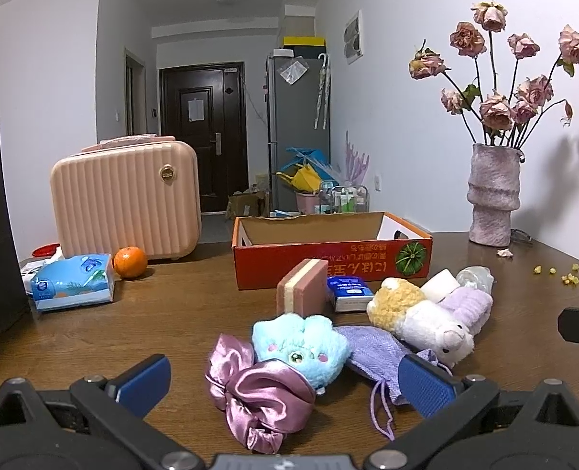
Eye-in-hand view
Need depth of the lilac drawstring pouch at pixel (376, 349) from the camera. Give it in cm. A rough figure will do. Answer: about 31 cm
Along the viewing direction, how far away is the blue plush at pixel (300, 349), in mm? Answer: about 303 mm
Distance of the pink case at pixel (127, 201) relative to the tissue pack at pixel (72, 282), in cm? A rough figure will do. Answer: about 21 cm
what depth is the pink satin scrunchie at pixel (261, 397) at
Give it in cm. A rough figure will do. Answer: about 25 cm
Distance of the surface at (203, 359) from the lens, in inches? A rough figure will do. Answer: about 14 in
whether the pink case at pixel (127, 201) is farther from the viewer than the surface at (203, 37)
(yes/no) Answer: no
